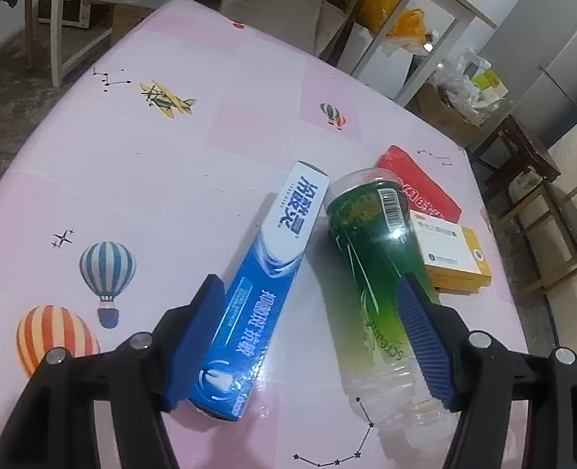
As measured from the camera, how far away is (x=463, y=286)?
30.5cm

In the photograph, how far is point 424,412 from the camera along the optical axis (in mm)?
226

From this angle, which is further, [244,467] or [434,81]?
[434,81]

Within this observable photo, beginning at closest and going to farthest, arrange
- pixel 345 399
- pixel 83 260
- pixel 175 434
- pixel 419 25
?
pixel 175 434 → pixel 83 260 → pixel 345 399 → pixel 419 25

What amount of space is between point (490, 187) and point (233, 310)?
1.593m

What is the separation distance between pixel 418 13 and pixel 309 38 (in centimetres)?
69.6

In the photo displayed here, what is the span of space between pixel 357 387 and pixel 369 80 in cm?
156.7

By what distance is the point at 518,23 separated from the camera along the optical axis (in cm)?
126.4

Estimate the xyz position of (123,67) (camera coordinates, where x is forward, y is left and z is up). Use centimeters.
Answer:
(30.1, 20.2, 19.0)

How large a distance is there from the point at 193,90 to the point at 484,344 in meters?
0.364

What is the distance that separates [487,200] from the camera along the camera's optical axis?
4.392ft

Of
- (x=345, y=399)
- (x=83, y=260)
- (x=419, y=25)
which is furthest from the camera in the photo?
(x=419, y=25)

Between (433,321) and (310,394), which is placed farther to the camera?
(310,394)

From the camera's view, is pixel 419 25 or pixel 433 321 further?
pixel 419 25

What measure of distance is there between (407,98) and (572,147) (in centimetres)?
140.0

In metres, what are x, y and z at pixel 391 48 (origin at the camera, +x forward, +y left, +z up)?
(1.338, -0.512, 0.937)

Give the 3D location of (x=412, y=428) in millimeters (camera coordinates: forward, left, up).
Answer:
(215, -99, -166)

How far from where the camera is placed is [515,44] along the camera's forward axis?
1.305m

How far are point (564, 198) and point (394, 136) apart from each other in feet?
4.120

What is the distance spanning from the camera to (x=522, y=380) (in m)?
0.061

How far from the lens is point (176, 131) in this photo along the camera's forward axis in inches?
11.25

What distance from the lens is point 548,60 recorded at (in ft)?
3.516

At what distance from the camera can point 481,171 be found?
5.342 feet
